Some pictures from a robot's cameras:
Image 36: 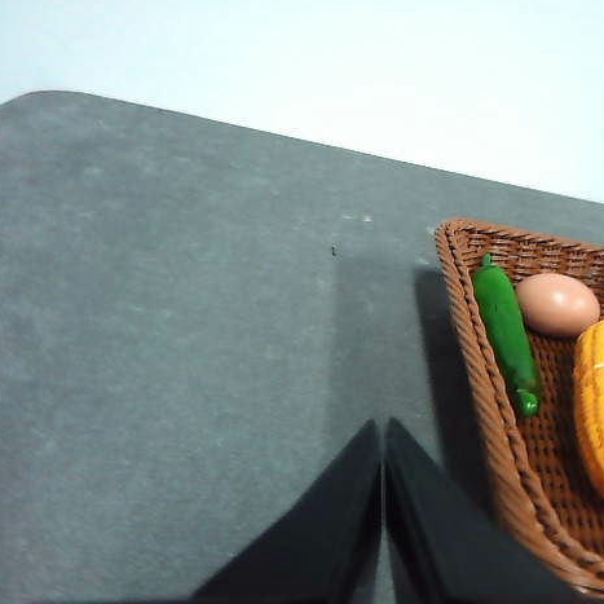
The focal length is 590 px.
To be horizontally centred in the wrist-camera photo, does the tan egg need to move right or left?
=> left
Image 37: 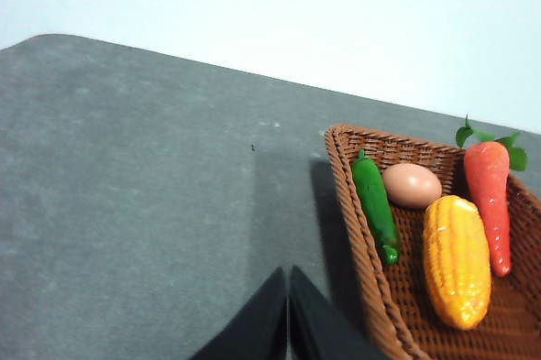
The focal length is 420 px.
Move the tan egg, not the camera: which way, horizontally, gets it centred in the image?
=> left
